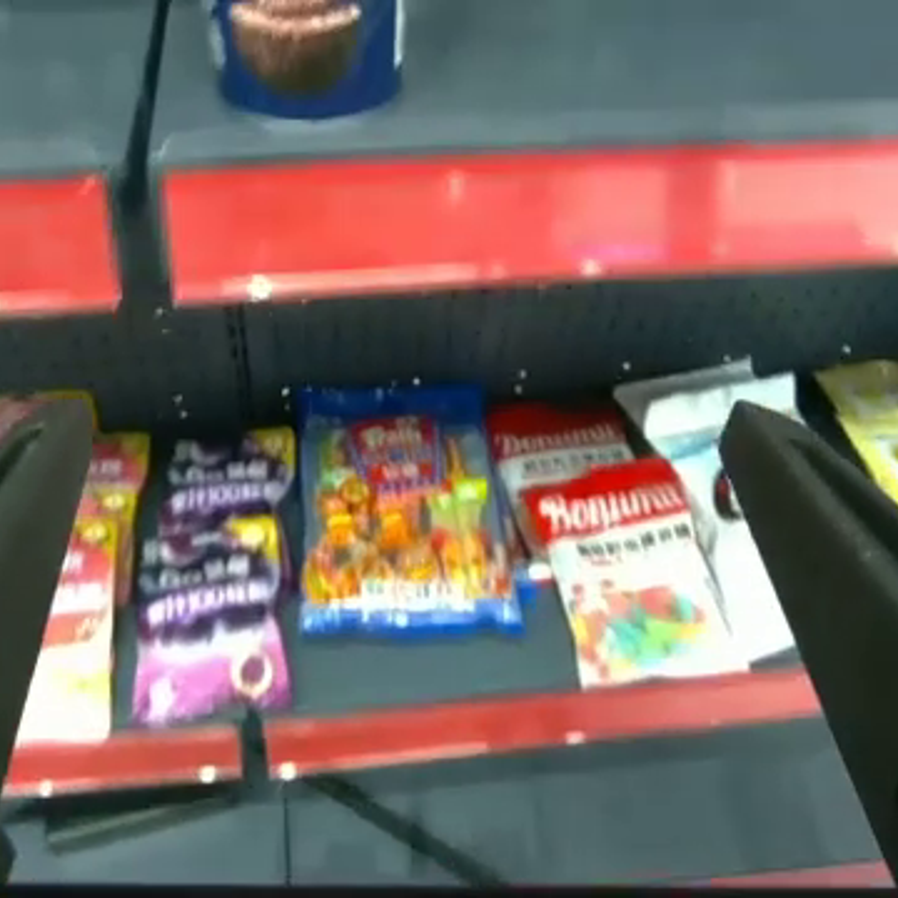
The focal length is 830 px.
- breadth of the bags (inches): 6.1
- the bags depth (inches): 24.2
